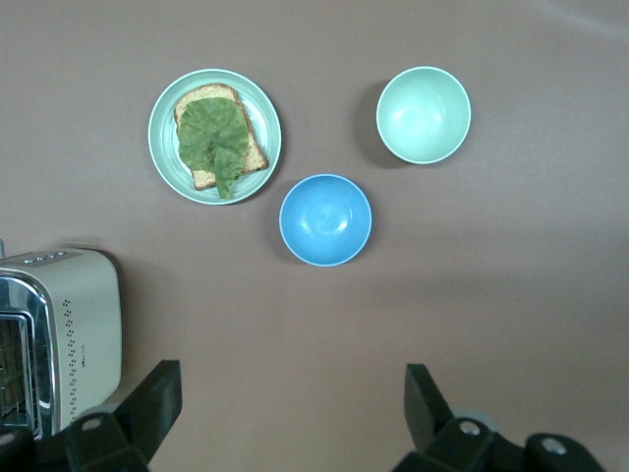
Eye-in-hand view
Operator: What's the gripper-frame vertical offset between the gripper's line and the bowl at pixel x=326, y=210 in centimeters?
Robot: Up: 7.0 centimetres
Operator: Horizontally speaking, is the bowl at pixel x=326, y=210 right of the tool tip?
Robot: Yes
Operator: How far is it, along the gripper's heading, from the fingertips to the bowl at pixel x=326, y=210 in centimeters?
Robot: 43.9 centimetres
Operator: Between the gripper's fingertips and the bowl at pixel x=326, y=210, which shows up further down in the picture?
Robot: The gripper's fingertips
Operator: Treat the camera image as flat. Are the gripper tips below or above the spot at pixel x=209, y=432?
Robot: Above
